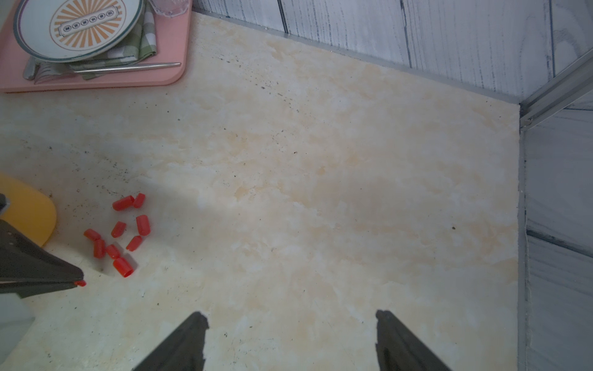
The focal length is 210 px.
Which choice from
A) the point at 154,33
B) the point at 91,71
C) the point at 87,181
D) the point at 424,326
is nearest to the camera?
the point at 424,326

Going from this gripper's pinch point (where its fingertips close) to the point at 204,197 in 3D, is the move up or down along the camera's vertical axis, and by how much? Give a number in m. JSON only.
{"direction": "up", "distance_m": 0.047}

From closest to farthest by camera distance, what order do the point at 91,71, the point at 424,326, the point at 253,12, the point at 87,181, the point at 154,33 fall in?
the point at 424,326
the point at 87,181
the point at 91,71
the point at 154,33
the point at 253,12

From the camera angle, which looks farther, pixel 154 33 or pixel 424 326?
pixel 154 33

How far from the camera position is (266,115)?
0.320 m

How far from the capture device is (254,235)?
263mm

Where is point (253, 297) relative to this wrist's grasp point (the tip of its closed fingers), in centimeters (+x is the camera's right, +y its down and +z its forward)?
(-4.6, 6.0, 14.6)

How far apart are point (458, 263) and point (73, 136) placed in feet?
1.798

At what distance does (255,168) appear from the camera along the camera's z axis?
292 mm

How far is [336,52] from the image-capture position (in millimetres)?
372

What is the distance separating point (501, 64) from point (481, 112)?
0.065 m

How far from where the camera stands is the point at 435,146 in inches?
12.13

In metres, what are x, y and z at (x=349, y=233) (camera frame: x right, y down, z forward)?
(0.072, 0.046, 0.266)

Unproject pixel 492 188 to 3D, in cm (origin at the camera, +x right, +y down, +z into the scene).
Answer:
(27.9, -0.9, 28.9)

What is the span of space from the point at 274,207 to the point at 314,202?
0.054 m

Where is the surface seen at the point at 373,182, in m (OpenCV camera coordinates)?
(0.112, -0.016, 0.288)

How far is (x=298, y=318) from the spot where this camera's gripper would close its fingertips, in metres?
0.161

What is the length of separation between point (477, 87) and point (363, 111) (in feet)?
0.670

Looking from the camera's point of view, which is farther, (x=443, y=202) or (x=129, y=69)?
(x=129, y=69)

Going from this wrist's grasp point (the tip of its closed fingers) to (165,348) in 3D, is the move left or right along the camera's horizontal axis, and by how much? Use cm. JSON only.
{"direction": "left", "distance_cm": 4.4}

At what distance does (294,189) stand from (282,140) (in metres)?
0.074

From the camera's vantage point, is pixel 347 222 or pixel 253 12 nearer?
pixel 347 222

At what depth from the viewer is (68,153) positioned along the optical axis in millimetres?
291

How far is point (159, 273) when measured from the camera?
247 millimetres

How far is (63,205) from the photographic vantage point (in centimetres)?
26.9

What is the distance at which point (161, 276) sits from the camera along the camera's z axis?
0.246 m

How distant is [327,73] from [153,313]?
1.307ft
